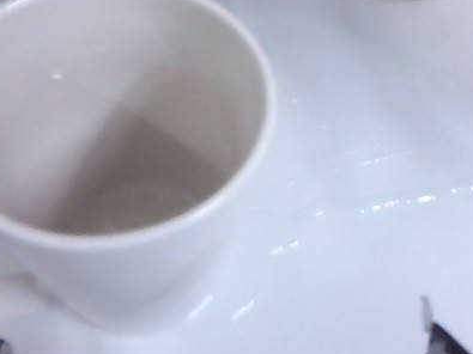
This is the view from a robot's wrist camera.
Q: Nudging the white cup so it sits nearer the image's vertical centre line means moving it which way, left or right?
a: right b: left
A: a
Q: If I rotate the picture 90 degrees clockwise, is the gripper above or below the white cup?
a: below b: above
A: a
